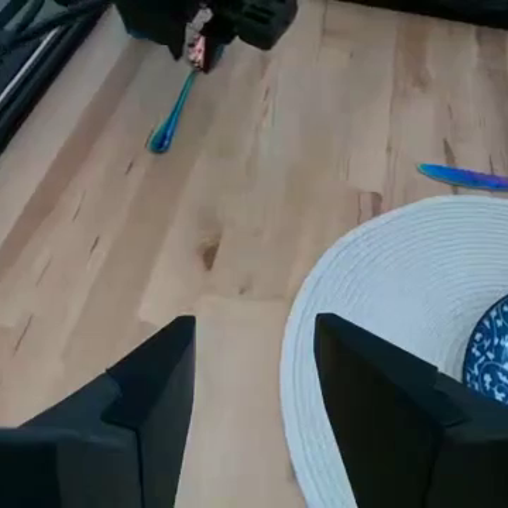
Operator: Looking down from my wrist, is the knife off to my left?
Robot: no
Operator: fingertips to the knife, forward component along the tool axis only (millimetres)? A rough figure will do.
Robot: 342
